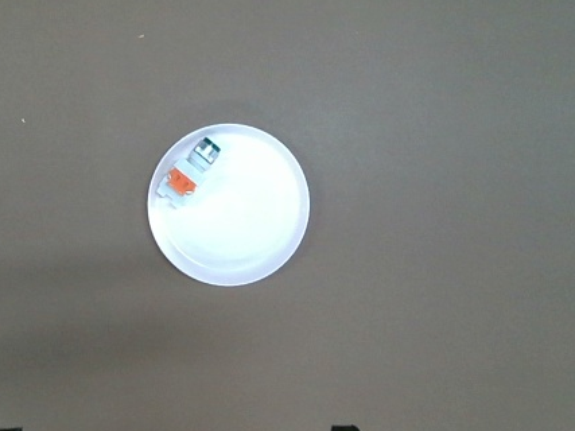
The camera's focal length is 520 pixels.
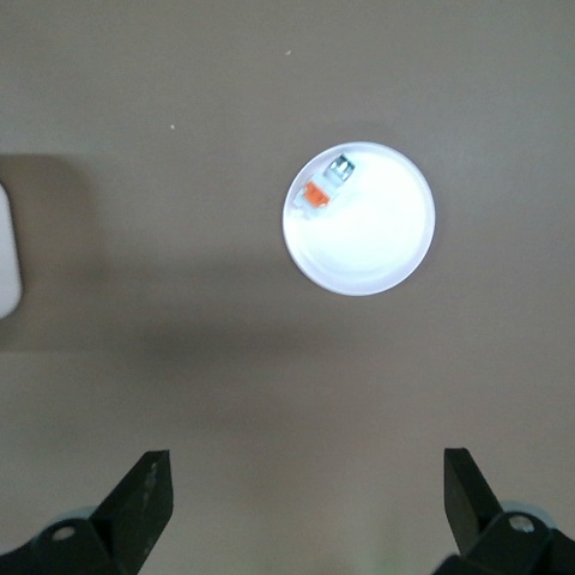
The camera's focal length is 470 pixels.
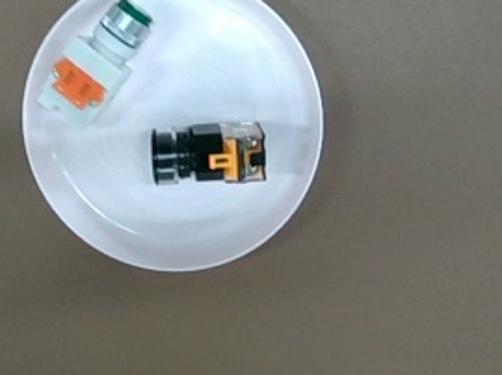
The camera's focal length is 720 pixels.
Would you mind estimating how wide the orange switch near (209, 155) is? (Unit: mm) 33
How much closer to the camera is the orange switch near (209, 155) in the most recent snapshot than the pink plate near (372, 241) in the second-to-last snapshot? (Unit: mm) 165
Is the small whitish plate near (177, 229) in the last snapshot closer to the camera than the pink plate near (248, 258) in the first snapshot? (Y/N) Y
